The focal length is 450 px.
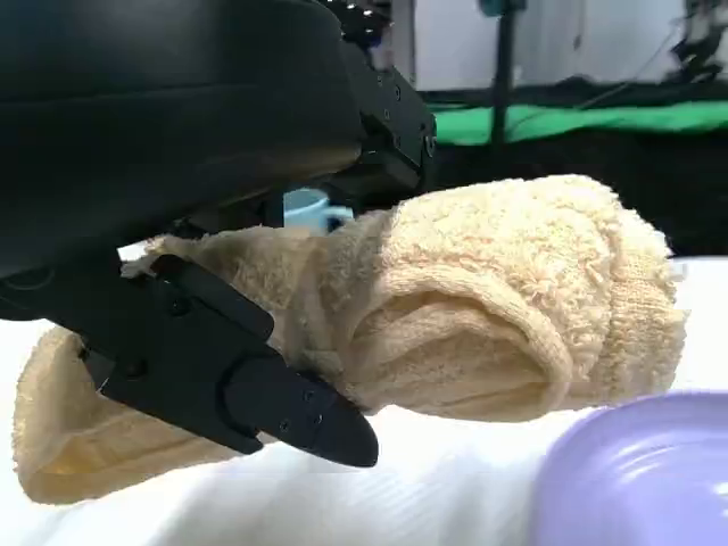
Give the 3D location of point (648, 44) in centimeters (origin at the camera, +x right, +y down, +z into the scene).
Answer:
(60.5, -50.1, 96.0)

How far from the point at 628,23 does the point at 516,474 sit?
1106mm

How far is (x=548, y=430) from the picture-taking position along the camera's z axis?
9.20 inches

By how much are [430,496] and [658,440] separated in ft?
0.361

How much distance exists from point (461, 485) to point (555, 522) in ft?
0.151

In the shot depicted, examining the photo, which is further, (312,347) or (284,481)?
(284,481)

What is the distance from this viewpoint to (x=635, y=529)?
175mm

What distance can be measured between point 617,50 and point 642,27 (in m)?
0.059

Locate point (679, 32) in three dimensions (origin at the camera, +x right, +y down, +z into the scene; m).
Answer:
(0.653, -0.514, 0.935)

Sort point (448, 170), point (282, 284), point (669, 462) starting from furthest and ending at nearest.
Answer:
point (448, 170)
point (669, 462)
point (282, 284)

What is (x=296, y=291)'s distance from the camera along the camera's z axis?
0.104 meters

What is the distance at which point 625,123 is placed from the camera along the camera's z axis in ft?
2.048

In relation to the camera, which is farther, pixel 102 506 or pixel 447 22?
pixel 447 22

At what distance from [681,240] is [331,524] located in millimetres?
656

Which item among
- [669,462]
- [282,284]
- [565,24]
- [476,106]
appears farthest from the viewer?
[565,24]

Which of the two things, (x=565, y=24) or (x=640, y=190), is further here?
(x=565, y=24)

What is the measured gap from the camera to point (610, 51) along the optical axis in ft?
3.245

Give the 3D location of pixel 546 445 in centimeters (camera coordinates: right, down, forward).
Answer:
(8.9, 8.6, 22.4)

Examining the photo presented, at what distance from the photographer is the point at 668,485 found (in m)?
0.192

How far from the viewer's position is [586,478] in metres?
0.191

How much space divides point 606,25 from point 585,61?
8.0cm

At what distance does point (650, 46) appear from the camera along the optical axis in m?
0.960

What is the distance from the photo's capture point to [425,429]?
24.0 centimetres
